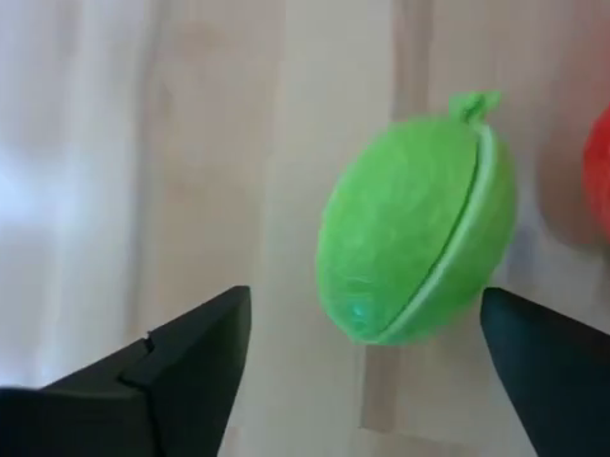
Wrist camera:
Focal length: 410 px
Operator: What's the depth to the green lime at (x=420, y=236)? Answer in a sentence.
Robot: It's about 3.8 inches away.
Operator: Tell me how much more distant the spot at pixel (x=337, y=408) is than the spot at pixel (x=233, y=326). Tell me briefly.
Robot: Around 2.1 inches, I think.
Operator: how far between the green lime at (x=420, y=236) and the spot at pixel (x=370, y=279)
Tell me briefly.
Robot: Roughly 0.6 inches.
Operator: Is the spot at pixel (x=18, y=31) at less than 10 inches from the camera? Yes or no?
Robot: yes
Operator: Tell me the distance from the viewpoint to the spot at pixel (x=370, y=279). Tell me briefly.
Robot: Roughly 4.0 inches from the viewpoint.
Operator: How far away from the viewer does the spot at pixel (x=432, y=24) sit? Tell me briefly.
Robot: Somewhere near 5.7 inches.
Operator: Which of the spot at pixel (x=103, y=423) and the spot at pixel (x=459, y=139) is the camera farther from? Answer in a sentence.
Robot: The spot at pixel (x=459, y=139) is the more distant one.
